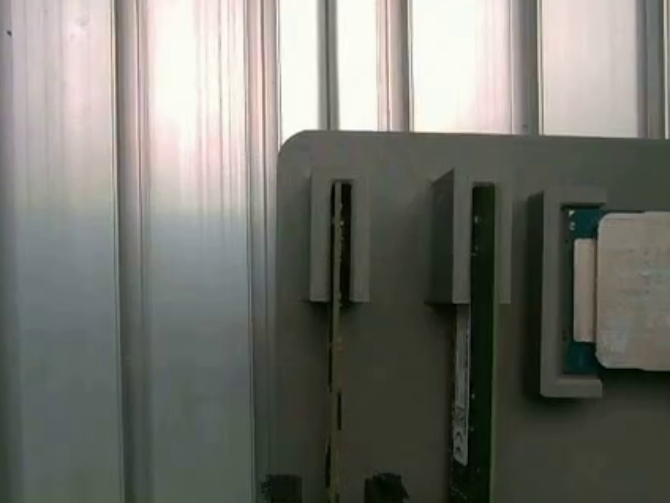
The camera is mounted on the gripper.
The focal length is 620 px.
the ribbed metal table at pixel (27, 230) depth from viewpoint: 18.1 cm.
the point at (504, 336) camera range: 18.2 cm.
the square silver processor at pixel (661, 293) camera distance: 17.4 cm.
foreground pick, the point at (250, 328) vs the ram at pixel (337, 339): The ram at pixel (337, 339).
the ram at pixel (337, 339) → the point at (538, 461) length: 7.4 cm.
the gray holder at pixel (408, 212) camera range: 18.3 cm.
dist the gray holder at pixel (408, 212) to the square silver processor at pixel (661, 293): 7.2 cm.
